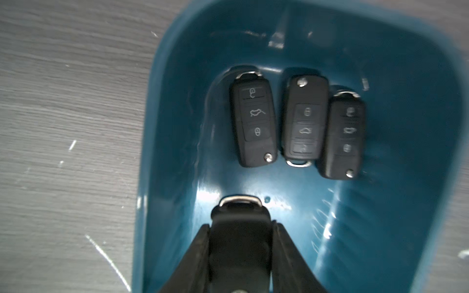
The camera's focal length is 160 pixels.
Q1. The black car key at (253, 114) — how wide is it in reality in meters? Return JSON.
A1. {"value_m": 0.030}

